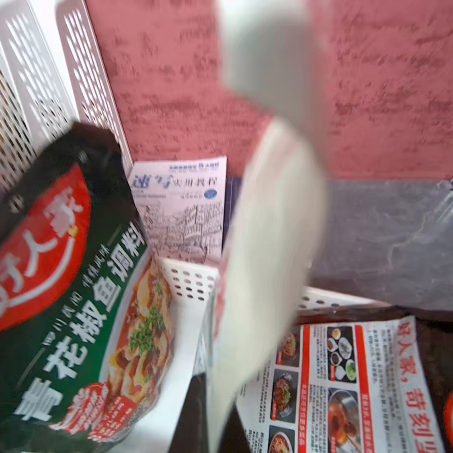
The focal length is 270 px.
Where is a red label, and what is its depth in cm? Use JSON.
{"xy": [26, 275], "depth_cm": 15.8}
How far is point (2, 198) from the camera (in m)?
0.15
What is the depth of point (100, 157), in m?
0.20
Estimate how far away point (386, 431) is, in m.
0.20
